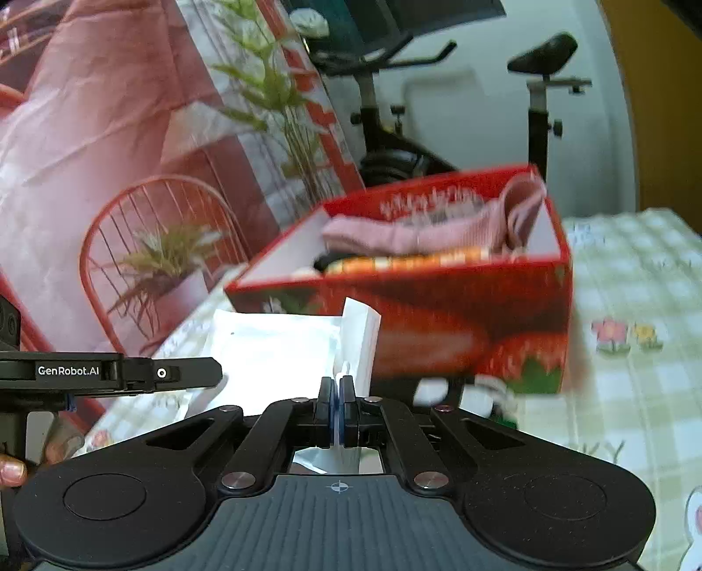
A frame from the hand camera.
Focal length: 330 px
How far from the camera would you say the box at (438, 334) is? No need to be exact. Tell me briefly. I'd say 23 cm.
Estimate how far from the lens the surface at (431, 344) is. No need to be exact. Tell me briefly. Approximately 24 cm.
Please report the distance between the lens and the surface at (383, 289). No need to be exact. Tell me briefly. 23 cm or so.
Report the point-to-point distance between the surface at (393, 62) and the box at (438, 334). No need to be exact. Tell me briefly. Straight line: 125 cm.
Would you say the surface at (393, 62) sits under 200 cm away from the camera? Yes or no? yes
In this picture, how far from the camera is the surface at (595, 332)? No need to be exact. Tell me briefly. 24 cm, roughly.
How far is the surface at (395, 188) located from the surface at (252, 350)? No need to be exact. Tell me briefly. Roughly 31 cm in a straight line.
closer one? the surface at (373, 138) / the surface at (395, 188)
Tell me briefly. The surface at (395, 188) is nearer the lens.
